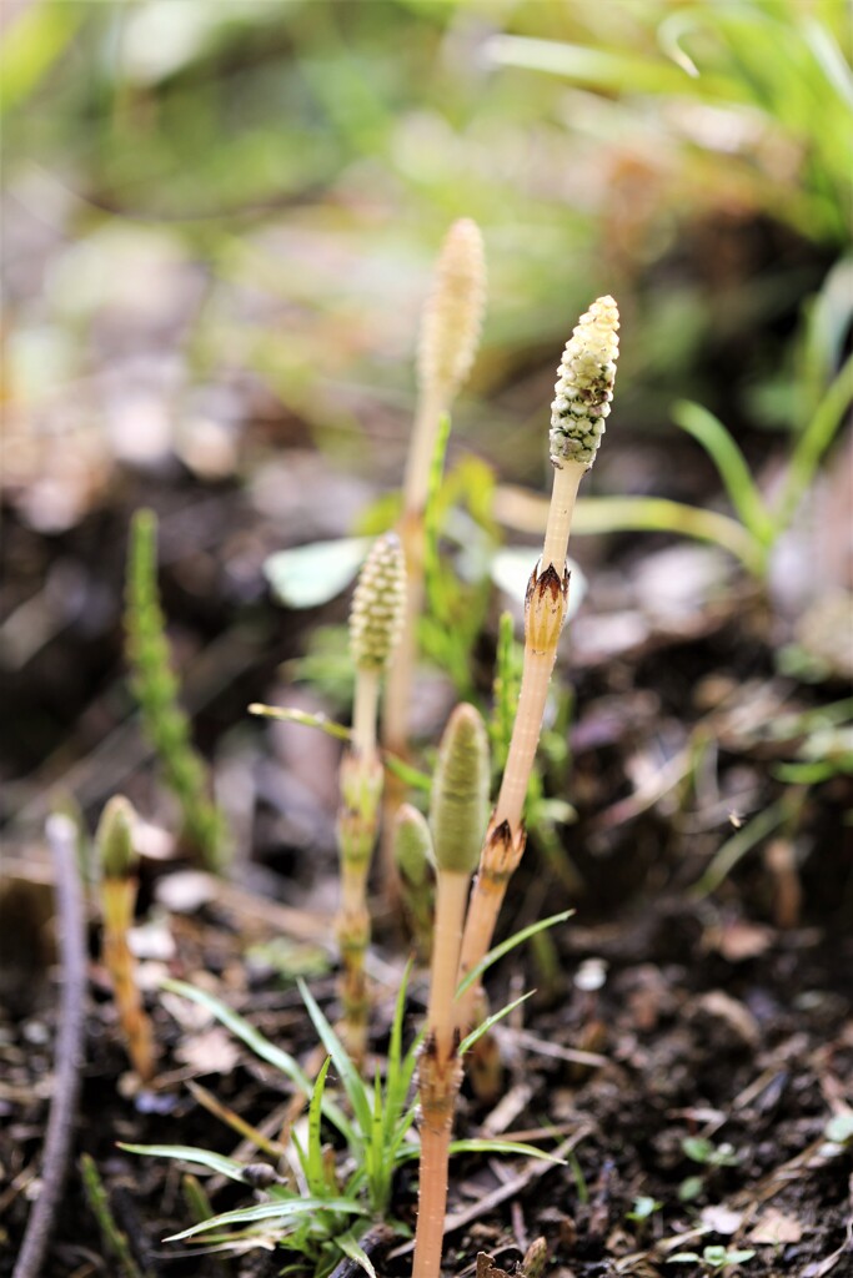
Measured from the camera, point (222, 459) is four hundred sixty-six millimetres away.
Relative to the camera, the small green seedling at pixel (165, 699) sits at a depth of three hundred forty millimetres.
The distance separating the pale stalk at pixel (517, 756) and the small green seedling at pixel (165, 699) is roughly one hundred nineteen millimetres.
